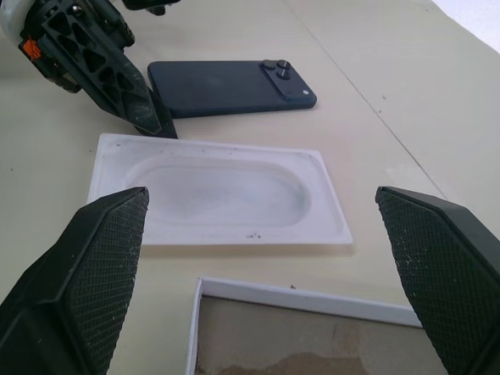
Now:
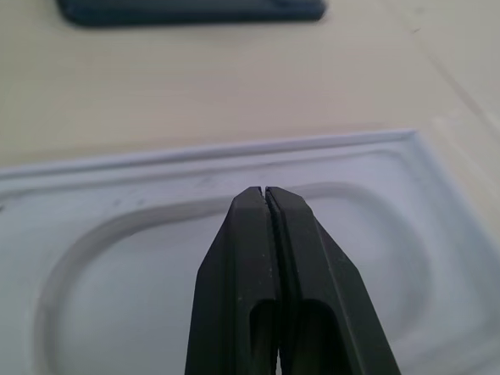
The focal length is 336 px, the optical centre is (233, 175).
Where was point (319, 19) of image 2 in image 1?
[312, 107]
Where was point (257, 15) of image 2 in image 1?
[272, 107]
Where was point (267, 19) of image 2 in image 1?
[279, 109]
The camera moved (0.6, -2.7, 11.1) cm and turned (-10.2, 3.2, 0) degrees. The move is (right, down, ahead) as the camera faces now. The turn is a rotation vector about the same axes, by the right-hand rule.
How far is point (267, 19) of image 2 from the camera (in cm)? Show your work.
In image 1: (279, 109)
Lens distortion: small
With the camera's turn undone = (279, 109) rotated by (10.2, -3.2, 0) degrees = (262, 45)
Disparity in y = 45 - 19 = 26 px
Pixels from centre = 45 - 175 = -130 px
Depth = (focal length * move down - pixels from centre * move ahead) / disparity = (336 * (-2.7) - (-130) * 11.1) / 26 = (-907.2 - (-1443)) / 26 = 535.8 / 26 = 20.6 cm
